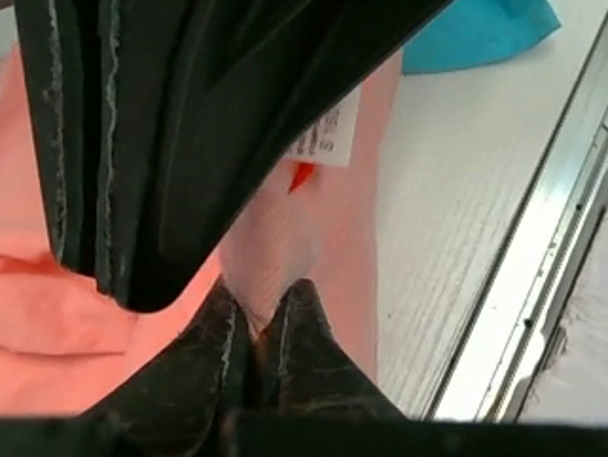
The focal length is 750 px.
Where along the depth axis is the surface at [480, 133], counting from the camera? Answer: 41.1cm.
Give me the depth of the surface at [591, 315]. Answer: 38.6cm.
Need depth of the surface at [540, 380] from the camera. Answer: 37.9cm.
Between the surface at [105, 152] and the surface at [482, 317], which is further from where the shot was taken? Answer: The surface at [482, 317].
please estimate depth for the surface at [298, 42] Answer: 9.3cm.
